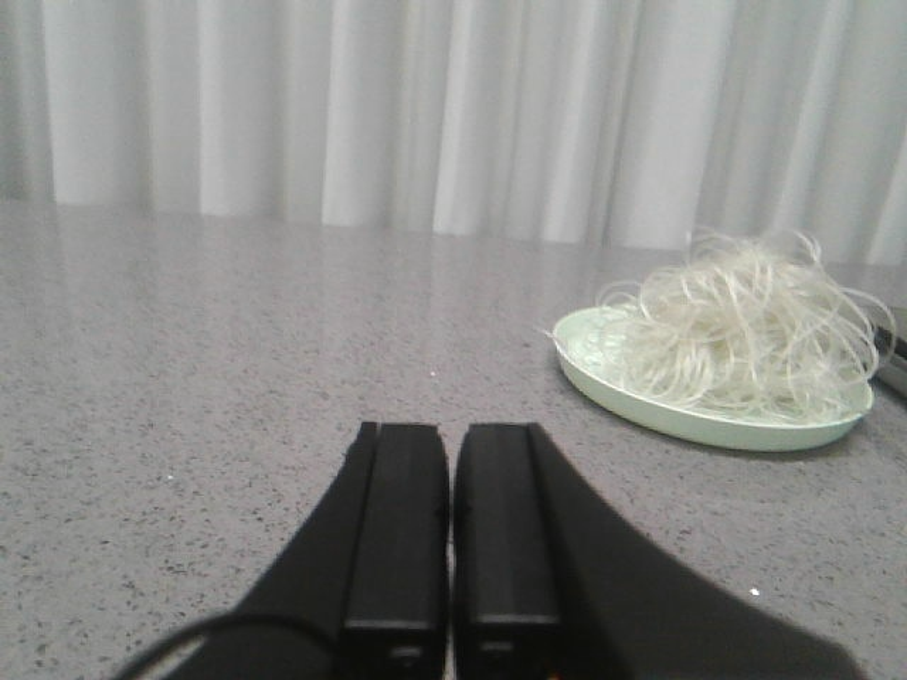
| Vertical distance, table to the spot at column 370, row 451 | 116 mm |
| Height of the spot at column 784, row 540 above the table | 0 mm |
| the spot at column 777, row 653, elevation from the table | 126 mm |
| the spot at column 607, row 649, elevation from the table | 123 mm |
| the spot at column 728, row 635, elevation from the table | 125 mm |
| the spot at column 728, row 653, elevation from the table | 126 mm |
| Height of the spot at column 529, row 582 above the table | 117 mm |
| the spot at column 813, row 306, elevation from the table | 64 mm |
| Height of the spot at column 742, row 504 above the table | 0 mm |
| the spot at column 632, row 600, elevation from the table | 124 mm |
